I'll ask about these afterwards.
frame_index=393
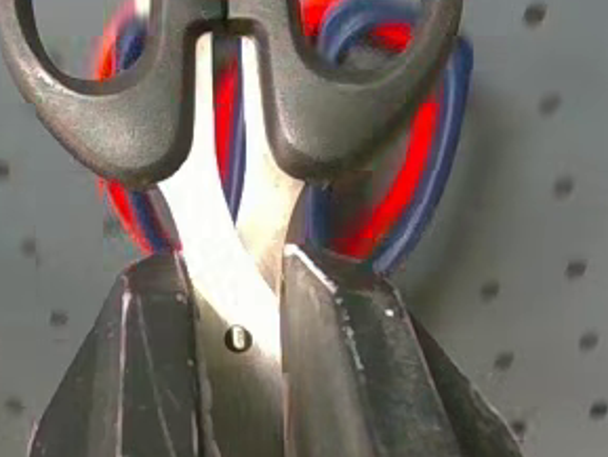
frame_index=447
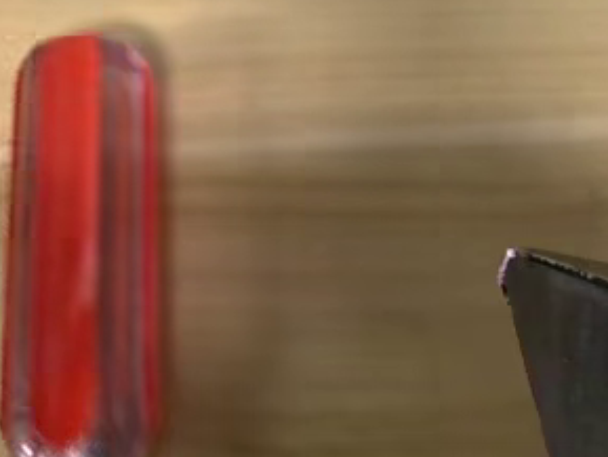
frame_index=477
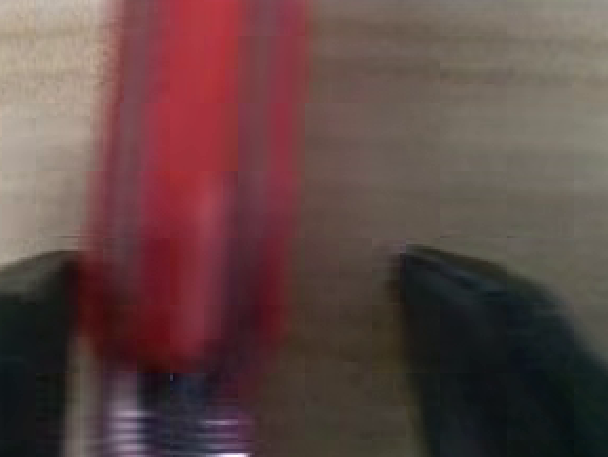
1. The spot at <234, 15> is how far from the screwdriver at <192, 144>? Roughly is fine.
They're about 16 millimeters apart.
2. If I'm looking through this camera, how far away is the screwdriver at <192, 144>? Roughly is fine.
93 millimeters from the camera.
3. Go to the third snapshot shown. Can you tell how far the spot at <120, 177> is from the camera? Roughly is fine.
Approximately 96 millimeters.
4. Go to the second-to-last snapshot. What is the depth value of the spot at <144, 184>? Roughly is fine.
The camera is 142 millimeters from the spot at <144, 184>.
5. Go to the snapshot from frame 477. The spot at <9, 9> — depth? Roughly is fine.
121 millimeters, roughly.
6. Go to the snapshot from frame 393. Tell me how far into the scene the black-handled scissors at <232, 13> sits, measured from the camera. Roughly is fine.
101 millimeters or so.
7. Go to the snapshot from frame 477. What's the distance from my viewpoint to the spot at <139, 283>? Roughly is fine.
94 millimeters.
